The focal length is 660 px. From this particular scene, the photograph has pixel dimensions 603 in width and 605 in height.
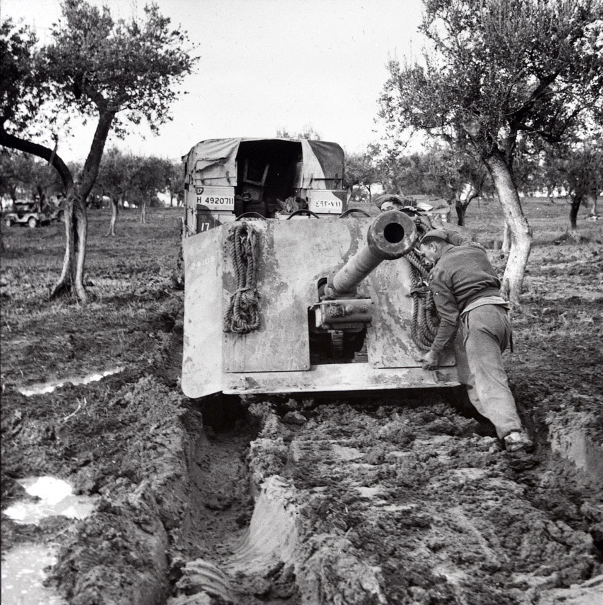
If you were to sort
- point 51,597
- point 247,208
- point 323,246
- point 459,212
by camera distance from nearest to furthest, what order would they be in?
point 51,597, point 323,246, point 247,208, point 459,212

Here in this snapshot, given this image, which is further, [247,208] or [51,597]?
[247,208]

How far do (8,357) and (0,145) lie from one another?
6.38 meters

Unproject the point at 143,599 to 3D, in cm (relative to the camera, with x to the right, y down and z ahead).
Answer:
(-64, 121, 270)

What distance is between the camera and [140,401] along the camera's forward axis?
18.6 ft

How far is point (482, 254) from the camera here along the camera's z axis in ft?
17.8

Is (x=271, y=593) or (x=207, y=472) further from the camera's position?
(x=207, y=472)

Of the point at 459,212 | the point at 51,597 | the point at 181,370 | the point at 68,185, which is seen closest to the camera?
the point at 51,597

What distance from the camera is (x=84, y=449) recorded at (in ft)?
15.1

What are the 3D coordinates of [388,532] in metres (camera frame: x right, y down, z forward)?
(0.45, 1.20, 3.46)

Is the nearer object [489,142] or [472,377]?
[472,377]

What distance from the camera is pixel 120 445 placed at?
4629mm

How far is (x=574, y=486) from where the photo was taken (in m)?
4.09

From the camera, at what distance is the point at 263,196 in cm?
1023

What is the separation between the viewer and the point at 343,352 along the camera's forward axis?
6.21 metres

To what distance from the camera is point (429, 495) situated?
3.98 meters

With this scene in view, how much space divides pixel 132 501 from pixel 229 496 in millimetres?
1002

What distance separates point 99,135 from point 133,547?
10.3m

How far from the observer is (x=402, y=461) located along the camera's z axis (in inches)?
176

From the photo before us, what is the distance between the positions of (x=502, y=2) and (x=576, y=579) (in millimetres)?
10114

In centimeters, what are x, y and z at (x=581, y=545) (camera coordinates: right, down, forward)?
(139, 121, 329)

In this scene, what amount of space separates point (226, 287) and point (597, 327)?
6970 mm

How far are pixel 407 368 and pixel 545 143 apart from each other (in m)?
10.4
